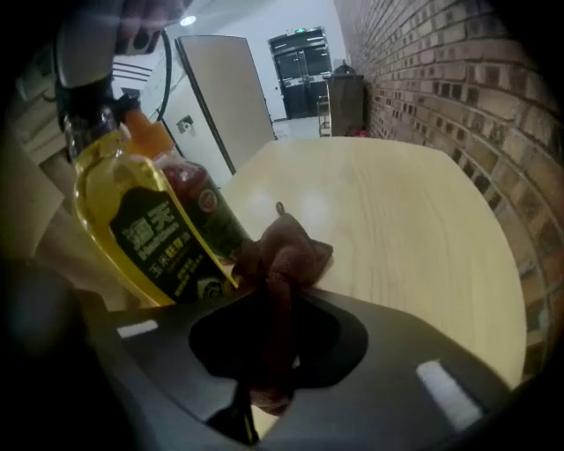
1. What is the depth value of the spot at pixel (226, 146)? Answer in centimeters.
124.9
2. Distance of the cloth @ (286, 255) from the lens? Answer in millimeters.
98
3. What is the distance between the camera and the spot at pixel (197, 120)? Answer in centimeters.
99.2
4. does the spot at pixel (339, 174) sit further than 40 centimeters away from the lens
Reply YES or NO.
NO
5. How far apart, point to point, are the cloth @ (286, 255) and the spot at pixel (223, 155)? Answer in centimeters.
151.1
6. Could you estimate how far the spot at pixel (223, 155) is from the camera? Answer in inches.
50.1
